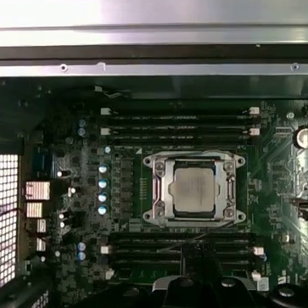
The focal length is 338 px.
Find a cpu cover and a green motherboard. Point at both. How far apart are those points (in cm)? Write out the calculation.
Cpu cover: pixel (195, 158), depth ≈ 33.8 cm
Green motherboard: pixel (80, 244), depth ≈ 33.1 cm
Gap in the image plane ≈ 14.2 cm
Depth gap = 33.8 - 33.1 = 0.7 cm
Total distance = √(gap in the image plane² + depth gap²) = √(14.2² + 0.7²) = 14.2 cm
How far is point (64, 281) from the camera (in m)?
0.337
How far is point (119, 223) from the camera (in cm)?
34.0
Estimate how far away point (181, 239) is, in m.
0.335
